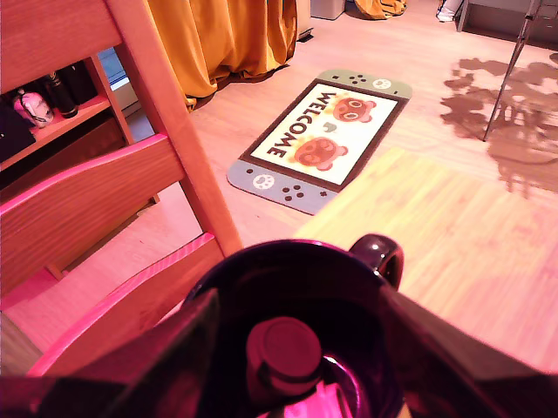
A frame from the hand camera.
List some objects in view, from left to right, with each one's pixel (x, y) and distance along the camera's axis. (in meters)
1. pink round object: [32, 107]; 0.974 m
2. wooden chair: [41, 224]; 0.320 m
3. wooden shelf: [60, 125]; 1.008 m
4. black bottle: [61, 97]; 0.997 m
5. yellow curtain: [205, 42]; 1.773 m
6. black mug: [334, 291]; 0.164 m
7. metal stand: [533, 12]; 1.285 m

